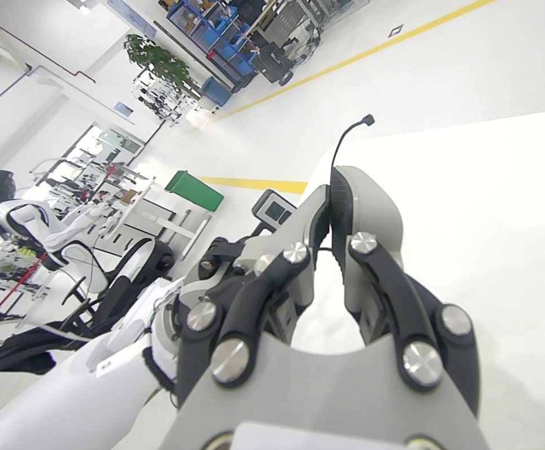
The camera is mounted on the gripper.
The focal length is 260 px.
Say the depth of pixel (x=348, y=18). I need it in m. Approximately 2.73 m
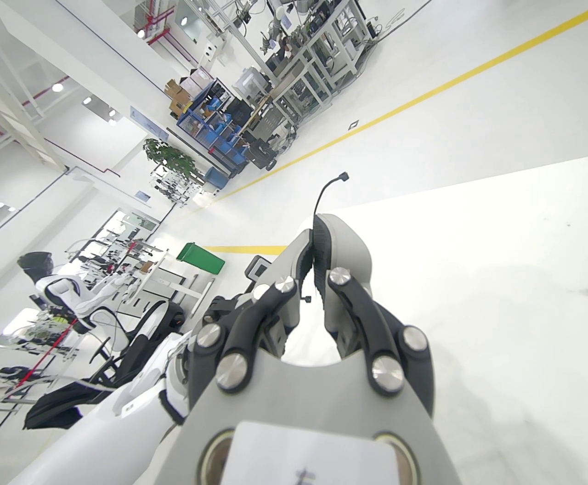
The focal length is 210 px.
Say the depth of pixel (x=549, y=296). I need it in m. Approximately 0.22 m
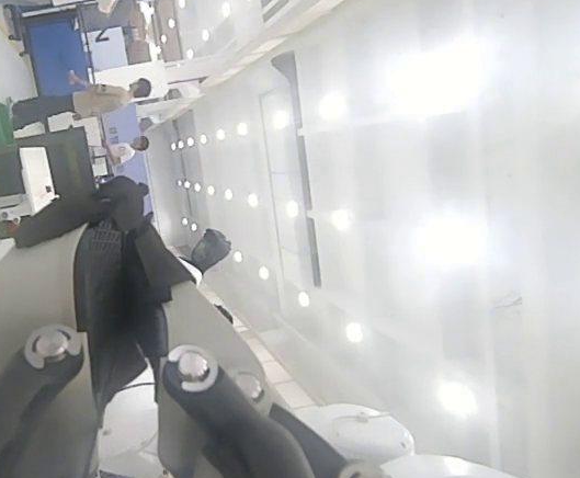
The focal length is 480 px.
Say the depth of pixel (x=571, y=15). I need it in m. Approximately 3.74 m
